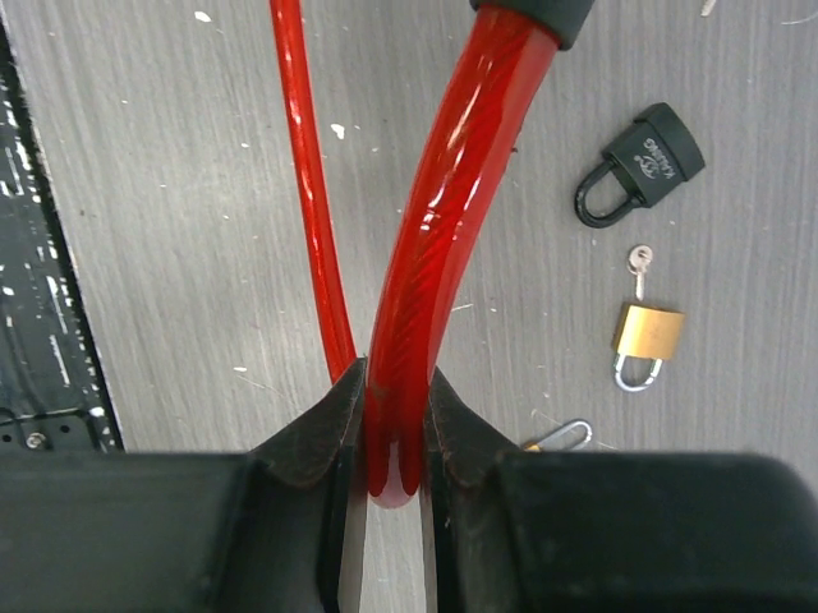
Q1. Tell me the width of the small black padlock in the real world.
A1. 5.3 cm

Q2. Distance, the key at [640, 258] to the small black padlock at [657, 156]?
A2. 8.0 cm

